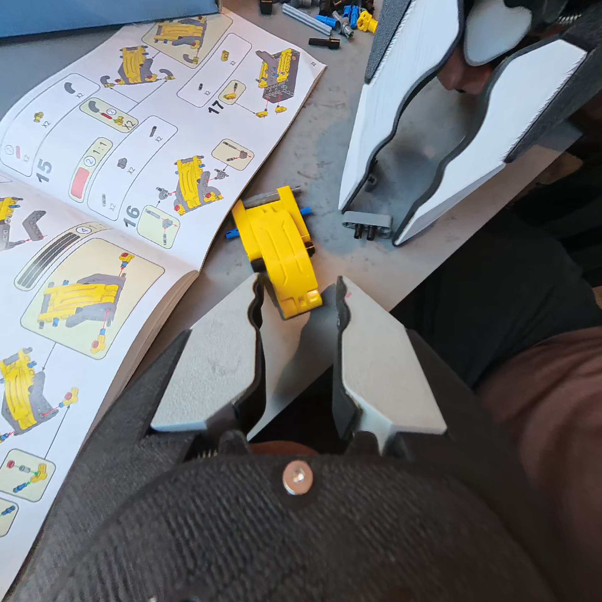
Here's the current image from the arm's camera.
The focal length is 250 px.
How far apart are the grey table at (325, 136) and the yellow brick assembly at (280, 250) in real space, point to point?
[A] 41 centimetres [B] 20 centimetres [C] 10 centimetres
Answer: [C] 10 centimetres
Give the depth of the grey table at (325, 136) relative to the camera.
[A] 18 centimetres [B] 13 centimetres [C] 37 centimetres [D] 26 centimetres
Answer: [A] 18 centimetres
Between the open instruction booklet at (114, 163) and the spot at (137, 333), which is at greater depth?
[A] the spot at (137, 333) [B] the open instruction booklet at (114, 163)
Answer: [B] the open instruction booklet at (114, 163)
